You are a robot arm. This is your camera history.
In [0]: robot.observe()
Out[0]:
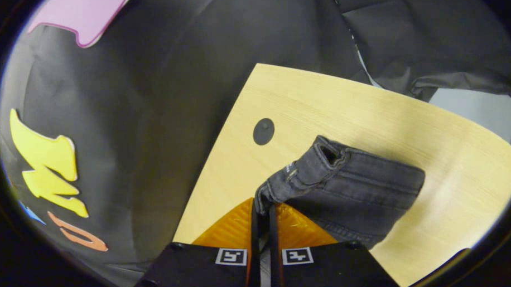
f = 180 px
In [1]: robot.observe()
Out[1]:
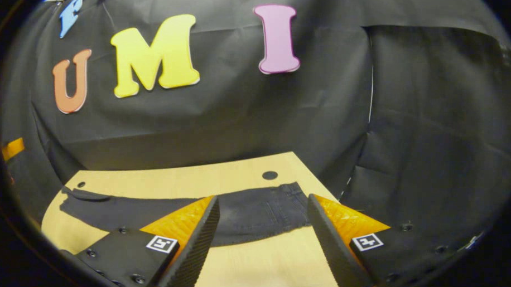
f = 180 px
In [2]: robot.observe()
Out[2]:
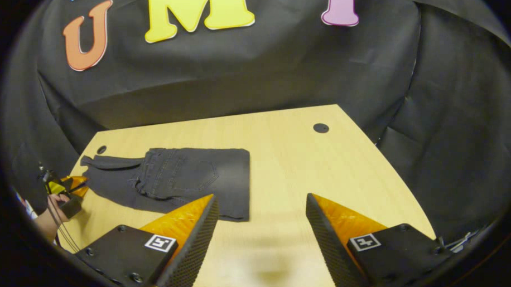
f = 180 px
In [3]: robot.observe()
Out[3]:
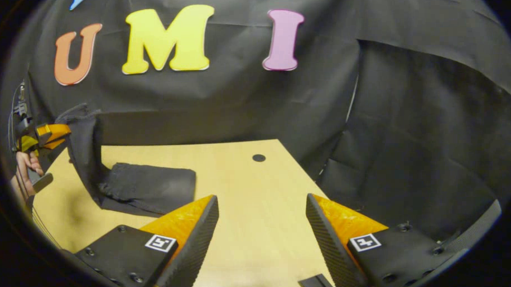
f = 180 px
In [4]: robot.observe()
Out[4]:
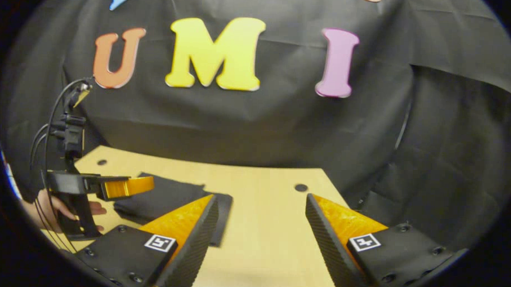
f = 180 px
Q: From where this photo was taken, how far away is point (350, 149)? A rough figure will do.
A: 73 cm
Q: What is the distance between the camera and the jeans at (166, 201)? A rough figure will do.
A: 45 cm
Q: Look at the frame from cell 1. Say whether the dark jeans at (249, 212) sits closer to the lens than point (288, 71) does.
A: Yes
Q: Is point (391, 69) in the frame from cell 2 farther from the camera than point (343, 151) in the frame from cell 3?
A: No
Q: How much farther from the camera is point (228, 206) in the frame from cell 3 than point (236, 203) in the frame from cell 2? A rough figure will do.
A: 10 cm
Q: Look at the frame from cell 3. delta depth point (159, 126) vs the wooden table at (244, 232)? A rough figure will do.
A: 27 cm
